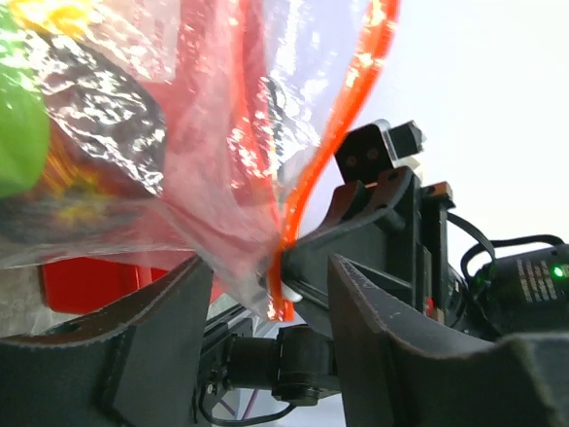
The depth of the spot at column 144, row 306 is 88 mm.
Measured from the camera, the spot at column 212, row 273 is 140 mm away.
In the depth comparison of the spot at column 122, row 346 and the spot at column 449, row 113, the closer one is the spot at column 122, row 346.
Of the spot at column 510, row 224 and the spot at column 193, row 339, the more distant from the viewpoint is the spot at column 510, row 224.
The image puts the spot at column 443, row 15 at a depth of 725 mm.
